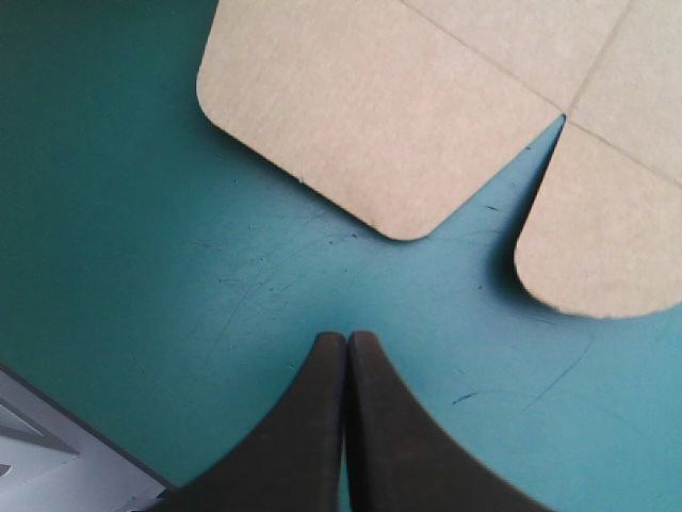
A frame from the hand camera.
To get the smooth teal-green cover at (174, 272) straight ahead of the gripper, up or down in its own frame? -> down
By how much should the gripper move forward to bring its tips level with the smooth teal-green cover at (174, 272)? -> 12.2 centimetres
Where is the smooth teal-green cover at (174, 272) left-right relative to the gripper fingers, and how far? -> left 8.0 centimetres
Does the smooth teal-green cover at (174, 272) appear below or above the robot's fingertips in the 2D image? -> above
